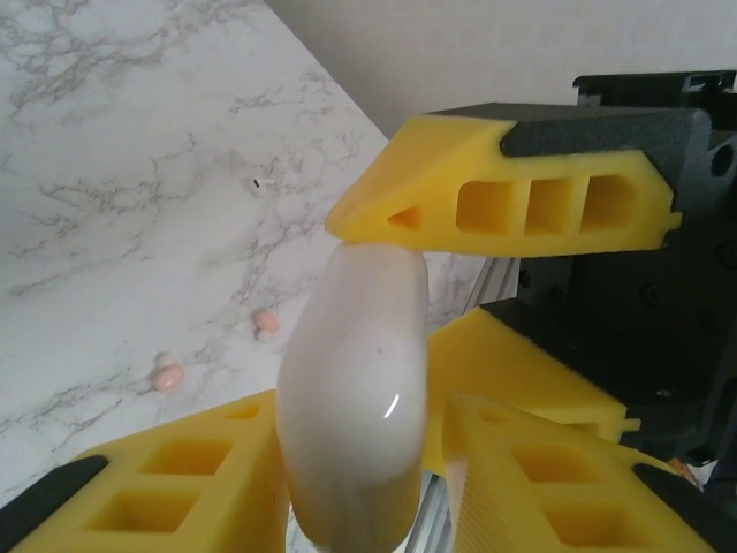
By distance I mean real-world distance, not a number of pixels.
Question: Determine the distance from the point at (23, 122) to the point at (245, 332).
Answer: 23.7 centimeters.

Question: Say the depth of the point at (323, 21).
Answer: 67.1 centimeters.

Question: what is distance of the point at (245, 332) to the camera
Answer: 38.8 centimeters.

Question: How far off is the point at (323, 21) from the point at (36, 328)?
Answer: 58.1 centimeters.

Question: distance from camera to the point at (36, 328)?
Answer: 29.6 centimeters.

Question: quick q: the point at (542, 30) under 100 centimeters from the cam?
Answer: Yes.

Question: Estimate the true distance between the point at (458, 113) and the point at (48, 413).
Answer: 31.2 centimeters.

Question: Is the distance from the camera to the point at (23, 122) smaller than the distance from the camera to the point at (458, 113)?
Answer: No.

